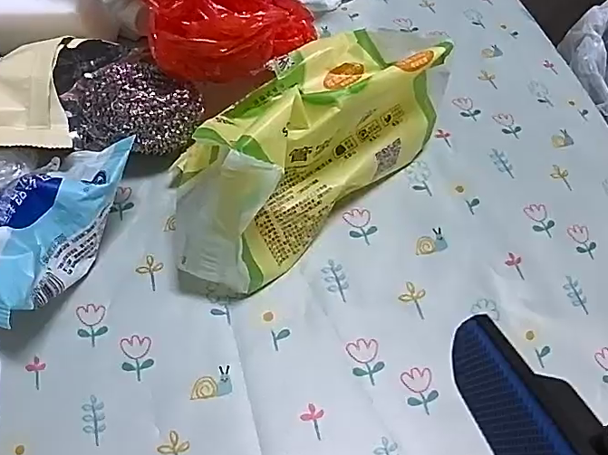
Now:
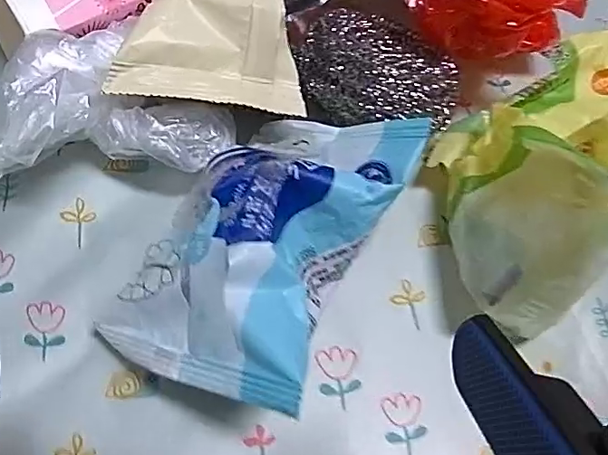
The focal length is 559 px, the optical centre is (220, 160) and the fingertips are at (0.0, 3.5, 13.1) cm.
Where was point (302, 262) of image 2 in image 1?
[57, 245]
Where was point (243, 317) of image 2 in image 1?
out of view
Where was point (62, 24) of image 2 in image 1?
out of view
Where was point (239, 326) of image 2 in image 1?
out of view
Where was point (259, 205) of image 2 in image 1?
[4, 205]
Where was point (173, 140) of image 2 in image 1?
out of view
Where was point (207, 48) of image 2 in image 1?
[3, 110]
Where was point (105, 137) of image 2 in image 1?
out of view
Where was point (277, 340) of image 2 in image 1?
[5, 287]
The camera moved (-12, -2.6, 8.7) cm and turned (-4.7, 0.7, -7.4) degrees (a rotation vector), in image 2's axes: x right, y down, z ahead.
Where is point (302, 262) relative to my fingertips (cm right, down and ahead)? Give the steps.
In image 1: (57, 245)
Lens distortion: small
With the camera's turn undone = (57, 245) rotated by (4.7, -0.7, 7.4) degrees = (44, 177)
Shift in x = 44 − 302 = -258 px
Pixels from centre = 44 − 220 = -176 px
Depth = (focal length × move right − pixels from centre × move ahead) ÷ shift = (559 × (-12) − (-176) × 8.7) ÷ (-258) = (-6708 − (-1531.2)) ÷ (-258) = -5176.8 ÷ (-258) = 20.1 cm
Right of the camera = (x − centre x) × depth ÷ focal length = (302 − 220) × 20.1 ÷ 559 = 2.9 cm
Down from the camera = (y − centre y) × depth ÷ focal length = (262 − 160) × 20.1 ÷ 559 = 3.7 cm
From the fingertips = (right, down, depth) − fingertips = (2.9, 3.7, 20.1) − (0.0, 3.5, 13.1) = (2.9, 0.2, 7.0) cm
Between the fingers? no
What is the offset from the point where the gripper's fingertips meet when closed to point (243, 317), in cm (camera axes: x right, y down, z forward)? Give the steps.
In image 1: out of view, so can't triangulate
Depth by eye ≈ 15.2 cm
Right of the camera = (x − centre x) × depth ÷ focal length = (243 − 220) × 15.2 ÷ 559 = 0.6 cm
Down from the camera = (y − centre y) × depth ÷ focal length = (317 − 160) × 15.2 ÷ 559 = 4.3 cm
From the fingertips = (right, down, depth) − fingertips = (0.6, 4.3, 15.2) − (0.0, 3.5, 13.1) = (0.6, 0.8, 2.1) cm
Between the fingers? no
